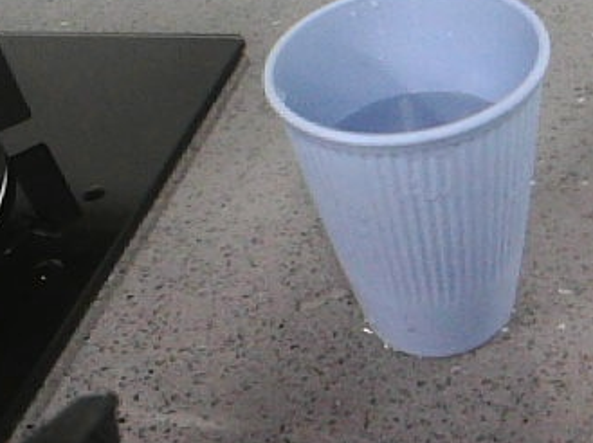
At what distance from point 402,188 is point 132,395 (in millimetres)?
140

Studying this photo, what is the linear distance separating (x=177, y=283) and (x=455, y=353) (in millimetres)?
118

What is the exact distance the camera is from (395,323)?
291 millimetres

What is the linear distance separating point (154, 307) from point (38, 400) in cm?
5.2

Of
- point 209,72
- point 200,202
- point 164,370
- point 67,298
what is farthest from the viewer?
point 209,72

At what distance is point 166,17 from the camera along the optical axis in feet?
1.694

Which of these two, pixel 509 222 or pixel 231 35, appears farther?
pixel 231 35

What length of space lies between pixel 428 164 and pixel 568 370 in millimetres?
105

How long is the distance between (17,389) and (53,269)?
0.194ft

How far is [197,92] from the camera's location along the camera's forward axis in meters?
0.442

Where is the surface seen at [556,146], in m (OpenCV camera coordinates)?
(0.112, -0.032, 0.372)

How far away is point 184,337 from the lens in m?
0.334

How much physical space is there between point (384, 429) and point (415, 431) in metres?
0.010

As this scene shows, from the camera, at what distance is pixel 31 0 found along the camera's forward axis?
1.848ft

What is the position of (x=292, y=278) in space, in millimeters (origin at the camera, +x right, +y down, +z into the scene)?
(-1, 22, 345)

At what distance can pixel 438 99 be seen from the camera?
0.277 metres

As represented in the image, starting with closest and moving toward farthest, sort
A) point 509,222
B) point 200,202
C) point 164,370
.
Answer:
point 509,222
point 164,370
point 200,202

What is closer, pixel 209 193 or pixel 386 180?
pixel 386 180

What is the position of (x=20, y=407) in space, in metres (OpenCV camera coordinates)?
(-0.095, 0.065, 0.321)

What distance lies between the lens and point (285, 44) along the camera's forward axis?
0.267 m

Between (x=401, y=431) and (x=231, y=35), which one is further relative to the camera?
(x=231, y=35)

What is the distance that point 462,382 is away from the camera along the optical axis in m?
0.292

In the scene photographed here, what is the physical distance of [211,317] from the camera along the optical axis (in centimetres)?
33.9
